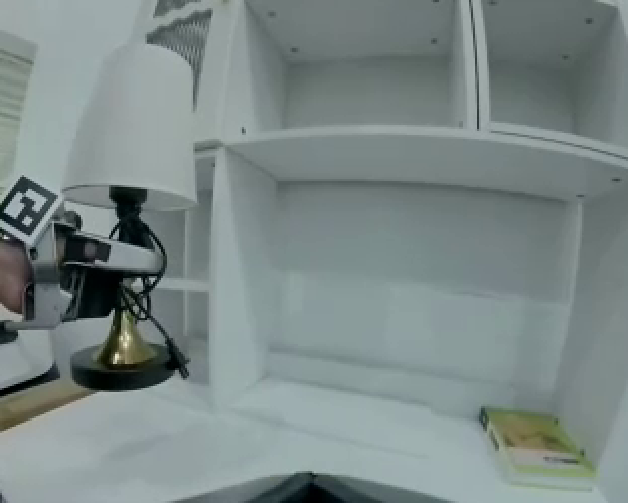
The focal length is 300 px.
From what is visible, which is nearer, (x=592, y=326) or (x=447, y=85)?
(x=592, y=326)

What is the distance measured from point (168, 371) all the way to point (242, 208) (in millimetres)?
360

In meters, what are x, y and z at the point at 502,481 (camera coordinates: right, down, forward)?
(0.293, 0.339, 0.329)

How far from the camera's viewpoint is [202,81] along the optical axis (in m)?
0.54

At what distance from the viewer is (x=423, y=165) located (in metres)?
0.54

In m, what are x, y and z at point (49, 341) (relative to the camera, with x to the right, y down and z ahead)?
(-0.964, 0.266, 0.878)

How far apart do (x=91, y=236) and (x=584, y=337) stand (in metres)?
0.80

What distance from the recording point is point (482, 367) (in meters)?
0.58

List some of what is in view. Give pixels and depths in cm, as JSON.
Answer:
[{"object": "lamp", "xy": [133, 141], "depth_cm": 29.7}]

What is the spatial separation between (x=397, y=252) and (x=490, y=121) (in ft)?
1.11

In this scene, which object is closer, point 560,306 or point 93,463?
point 93,463

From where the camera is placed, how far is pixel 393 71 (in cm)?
68.9

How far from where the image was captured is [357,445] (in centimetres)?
43.2

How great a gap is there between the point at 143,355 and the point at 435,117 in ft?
2.34

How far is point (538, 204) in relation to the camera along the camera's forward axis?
583mm

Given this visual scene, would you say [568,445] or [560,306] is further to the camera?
[560,306]

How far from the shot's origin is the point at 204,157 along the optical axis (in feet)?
1.81

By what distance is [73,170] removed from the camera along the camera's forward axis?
0.27 m
